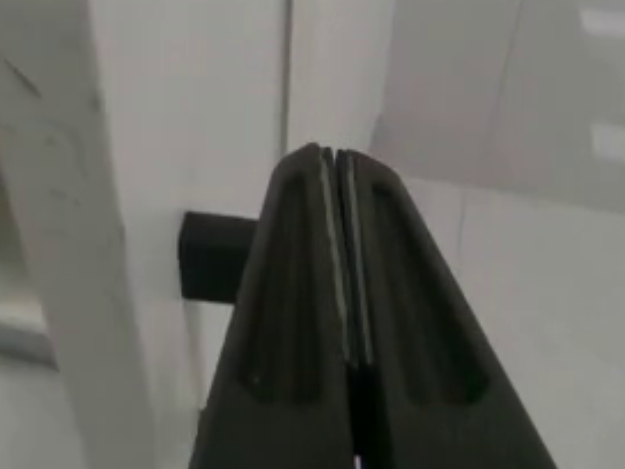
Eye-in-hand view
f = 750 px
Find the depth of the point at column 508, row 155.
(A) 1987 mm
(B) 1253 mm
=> B
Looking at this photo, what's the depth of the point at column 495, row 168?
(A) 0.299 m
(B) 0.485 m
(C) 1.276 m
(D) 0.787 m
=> C
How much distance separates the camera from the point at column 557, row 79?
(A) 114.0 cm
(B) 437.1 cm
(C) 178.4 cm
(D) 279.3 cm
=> A
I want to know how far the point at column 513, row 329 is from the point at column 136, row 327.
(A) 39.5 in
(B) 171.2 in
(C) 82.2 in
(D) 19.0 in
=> A
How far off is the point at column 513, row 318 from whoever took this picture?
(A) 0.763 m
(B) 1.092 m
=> B
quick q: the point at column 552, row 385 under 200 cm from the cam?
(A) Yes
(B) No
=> A
